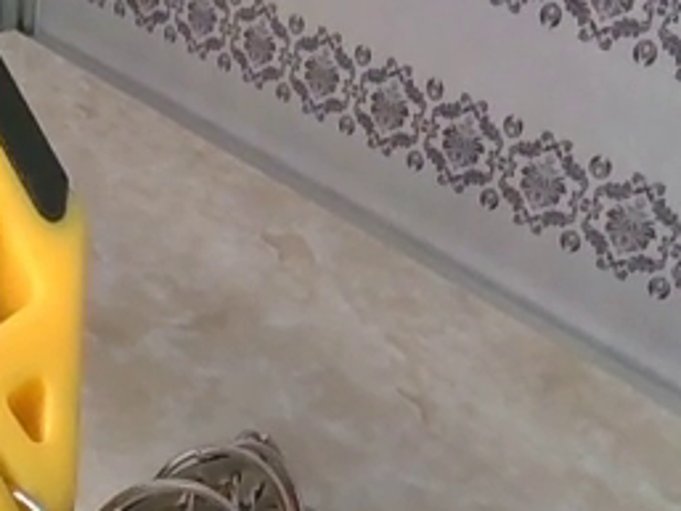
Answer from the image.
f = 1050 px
- the surface at (x=329, y=72) to the surface at (x=443, y=93) dist (cm): 9
- farthest of the surface at (x=136, y=38) and the surface at (x=552, y=117): surface at (x=136, y=38)
- the surface at (x=502, y=133) depth (cm): 70
- the surface at (x=552, y=117)–the surface at (x=520, y=19) distance (cm): 6
- range to the surface at (x=520, y=19) (cm): 66
